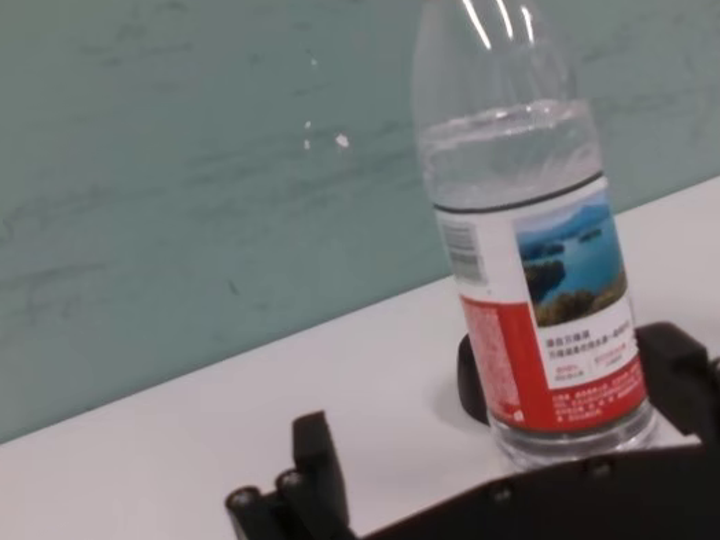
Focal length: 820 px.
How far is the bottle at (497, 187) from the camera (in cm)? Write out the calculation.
Physical span ~ 6.0 cm
Endpoints: (432, 201), (601, 166)
Apparent span = sqrt((601 - 432)**2 + (201 - 166)**2) = 173 px
Depth = focal length * physical span / apparent span = 820 * 6.0 / 173 = 28.4 cm
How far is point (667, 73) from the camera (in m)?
0.655
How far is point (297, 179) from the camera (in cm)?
57.9
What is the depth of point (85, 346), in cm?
55.4
